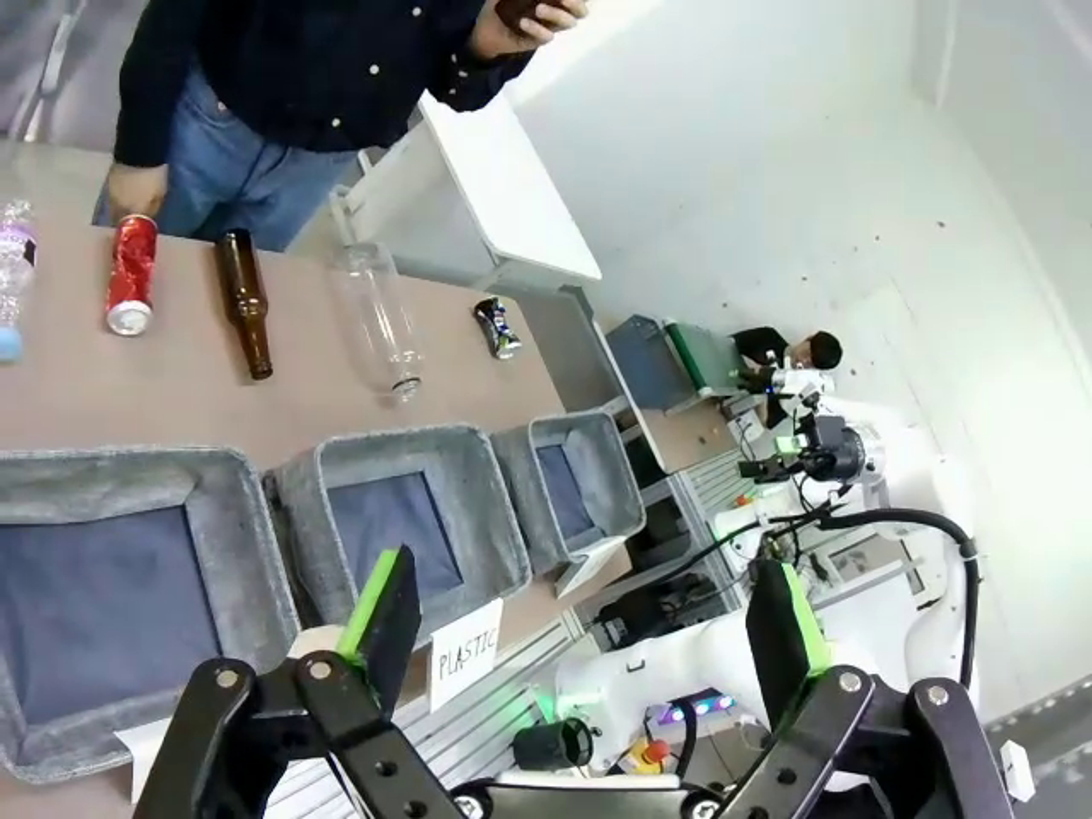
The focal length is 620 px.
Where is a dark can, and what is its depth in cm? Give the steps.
Pixel: (497, 326)
Edge pixels: (484, 301), (511, 358)
Span in pixels = √((511 − 484)² + (358 − 301)²) = 63 px
Actual span ≈ 11.6 cm
Depth = focal length × actual span / span in pixels = 620 × 11.6 / 63 = 114.2 cm
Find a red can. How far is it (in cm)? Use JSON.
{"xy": [130, 275], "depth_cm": 52.1}
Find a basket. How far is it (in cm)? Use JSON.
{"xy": [618, 470], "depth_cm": 110.3}
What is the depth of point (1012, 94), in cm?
191.0
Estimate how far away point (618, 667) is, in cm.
97.2
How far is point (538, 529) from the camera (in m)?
0.871
